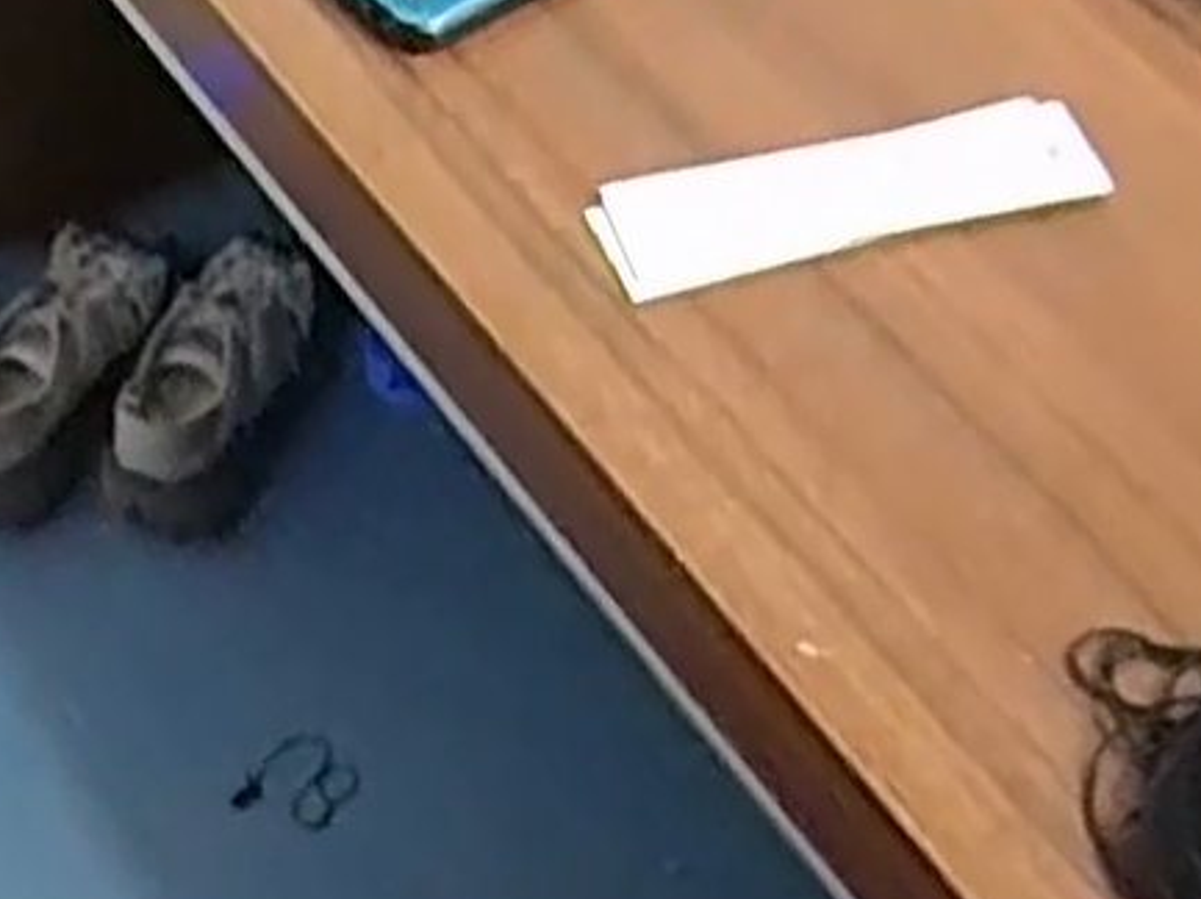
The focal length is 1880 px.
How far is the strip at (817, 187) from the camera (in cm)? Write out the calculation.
Endpoints: (600, 251), (1088, 137)
Physical size ~ 12.6 cm
Size in the image = sqrt((1088 - 600)**2 + (251 - 137)**2) = 501 px
Depth = focal length * physical size / size in the image = 1880 * 12.6 / 501 = 47.3 cm
